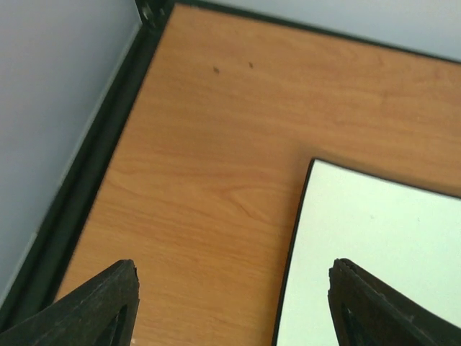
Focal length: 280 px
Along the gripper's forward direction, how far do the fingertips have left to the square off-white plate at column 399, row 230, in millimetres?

approximately 118 millimetres

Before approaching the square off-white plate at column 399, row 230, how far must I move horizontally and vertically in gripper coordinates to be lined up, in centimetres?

13.8 centimetres to the right, 6.6 centimetres down

